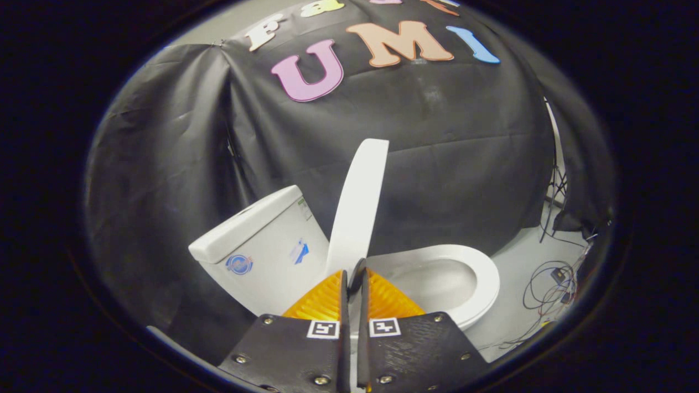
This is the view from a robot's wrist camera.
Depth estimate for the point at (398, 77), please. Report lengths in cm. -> The depth of the point at (398, 77) is 53.0 cm.
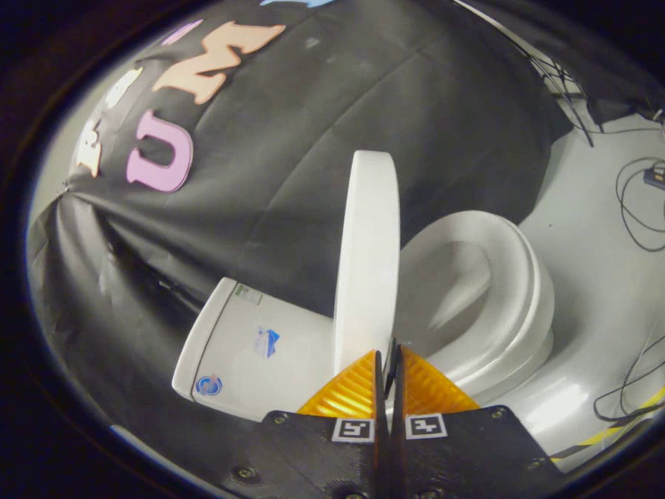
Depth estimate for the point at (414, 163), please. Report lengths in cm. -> The depth of the point at (414, 163) is 59.3 cm.
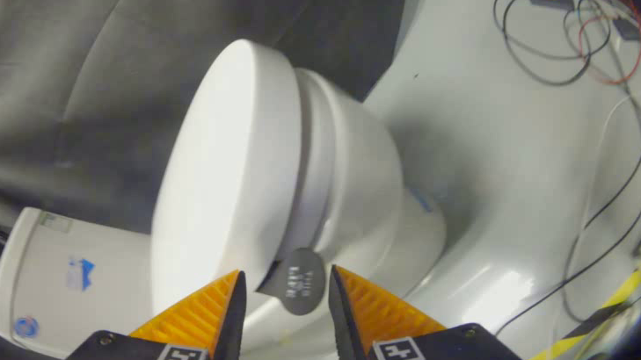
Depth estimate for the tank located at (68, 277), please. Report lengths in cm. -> The depth of the tank located at (68, 277) is 30.9 cm.
